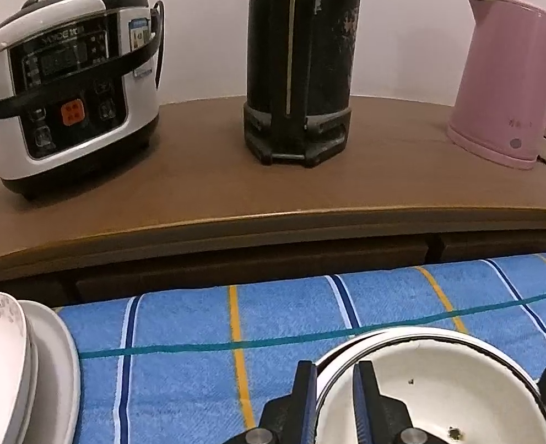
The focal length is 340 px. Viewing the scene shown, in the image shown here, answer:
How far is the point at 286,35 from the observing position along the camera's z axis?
247mm

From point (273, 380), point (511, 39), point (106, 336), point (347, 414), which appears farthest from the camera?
point (511, 39)

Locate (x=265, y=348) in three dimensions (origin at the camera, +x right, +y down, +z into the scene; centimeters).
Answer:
(-0.6, 8.0, 20.7)

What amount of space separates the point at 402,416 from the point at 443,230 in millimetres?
240

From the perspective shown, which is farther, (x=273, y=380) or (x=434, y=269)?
(x=434, y=269)

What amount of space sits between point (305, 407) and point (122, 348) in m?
0.169

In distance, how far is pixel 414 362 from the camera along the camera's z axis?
14.1 cm

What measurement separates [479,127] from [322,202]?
272mm

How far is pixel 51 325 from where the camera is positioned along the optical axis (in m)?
0.217

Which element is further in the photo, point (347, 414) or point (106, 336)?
point (106, 336)

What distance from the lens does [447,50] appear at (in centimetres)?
55.1

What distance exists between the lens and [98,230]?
248mm

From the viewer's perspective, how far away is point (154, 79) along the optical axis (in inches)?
13.42

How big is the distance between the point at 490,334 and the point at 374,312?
0.305 feet

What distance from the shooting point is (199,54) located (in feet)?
1.749

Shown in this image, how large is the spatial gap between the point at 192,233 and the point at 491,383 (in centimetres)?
22.0

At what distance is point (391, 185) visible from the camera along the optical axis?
0.296 meters

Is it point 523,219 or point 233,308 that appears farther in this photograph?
point 523,219

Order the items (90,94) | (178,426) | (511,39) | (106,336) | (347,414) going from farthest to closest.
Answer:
(511,39)
(90,94)
(106,336)
(178,426)
(347,414)

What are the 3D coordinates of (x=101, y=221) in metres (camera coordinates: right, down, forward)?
(-0.145, -0.006, 0.259)

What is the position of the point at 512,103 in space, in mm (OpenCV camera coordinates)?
(288, -167, 332)

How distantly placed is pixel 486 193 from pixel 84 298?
401mm

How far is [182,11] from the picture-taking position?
1.588ft
